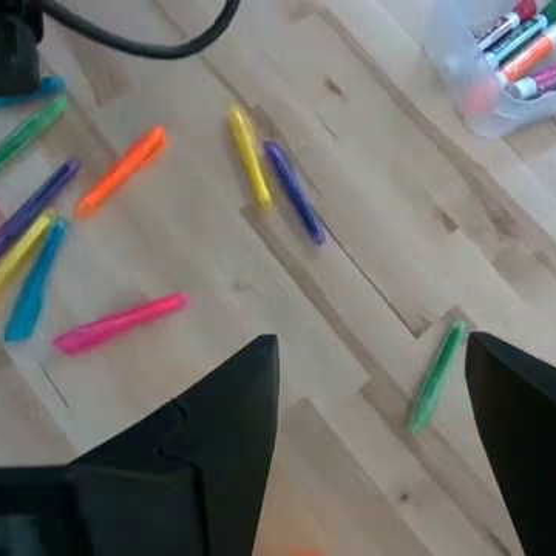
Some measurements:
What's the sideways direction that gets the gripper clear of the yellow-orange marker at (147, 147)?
right

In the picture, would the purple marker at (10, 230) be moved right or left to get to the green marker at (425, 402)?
right

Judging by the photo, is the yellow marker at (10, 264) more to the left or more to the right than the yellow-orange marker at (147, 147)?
left

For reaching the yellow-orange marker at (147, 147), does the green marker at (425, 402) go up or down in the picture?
up

